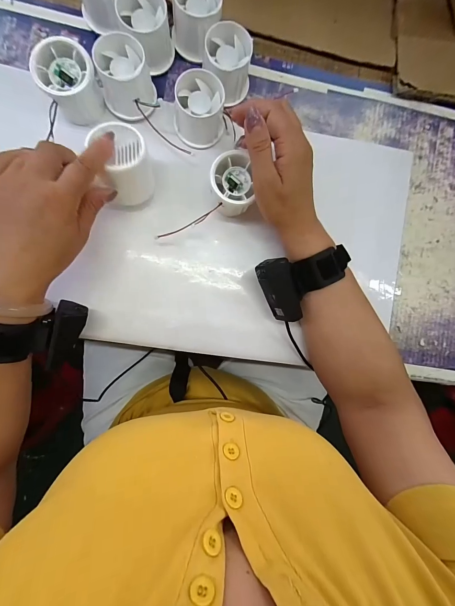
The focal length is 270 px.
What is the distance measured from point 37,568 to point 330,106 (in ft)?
1.64

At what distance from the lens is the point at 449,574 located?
15.9 cm

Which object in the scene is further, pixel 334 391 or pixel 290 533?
pixel 334 391

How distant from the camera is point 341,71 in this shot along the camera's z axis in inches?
13.55

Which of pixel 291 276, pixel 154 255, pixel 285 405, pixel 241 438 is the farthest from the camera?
pixel 285 405

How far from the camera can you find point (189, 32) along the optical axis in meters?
0.30

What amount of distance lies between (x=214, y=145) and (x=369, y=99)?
0.696ft

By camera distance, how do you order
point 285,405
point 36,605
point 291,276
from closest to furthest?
point 36,605
point 291,276
point 285,405

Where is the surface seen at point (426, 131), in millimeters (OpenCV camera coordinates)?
(259, -224, 353)

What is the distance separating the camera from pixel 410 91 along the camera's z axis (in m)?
0.34

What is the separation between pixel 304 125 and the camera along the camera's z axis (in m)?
0.34

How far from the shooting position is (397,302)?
353mm

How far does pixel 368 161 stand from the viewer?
0.35 metres

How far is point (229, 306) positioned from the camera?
0.33 m

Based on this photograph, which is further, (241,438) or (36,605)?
(241,438)

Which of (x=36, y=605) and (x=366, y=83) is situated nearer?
(x=36, y=605)

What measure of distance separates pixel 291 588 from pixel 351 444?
178 mm

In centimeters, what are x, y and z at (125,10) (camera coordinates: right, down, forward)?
(-10.6, -30.3, 28.0)

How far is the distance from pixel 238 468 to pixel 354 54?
0.50 meters

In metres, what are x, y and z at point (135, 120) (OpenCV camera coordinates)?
(-0.106, -0.210, 0.311)

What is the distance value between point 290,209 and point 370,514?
0.25m

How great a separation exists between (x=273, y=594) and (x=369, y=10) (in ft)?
1.96

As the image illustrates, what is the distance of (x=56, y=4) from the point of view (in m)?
0.31
